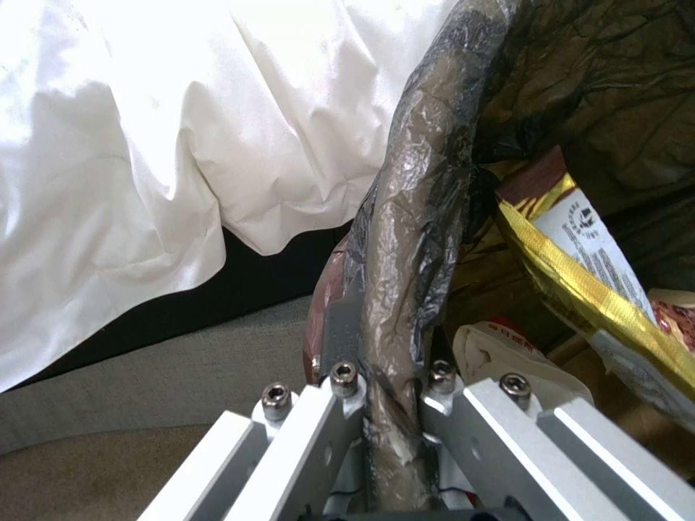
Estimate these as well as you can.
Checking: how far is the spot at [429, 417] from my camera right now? 100 millimeters
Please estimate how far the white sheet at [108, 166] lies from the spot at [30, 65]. 62 millimeters
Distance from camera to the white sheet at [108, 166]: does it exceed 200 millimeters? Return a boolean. true
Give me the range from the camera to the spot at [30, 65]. 221 millimeters
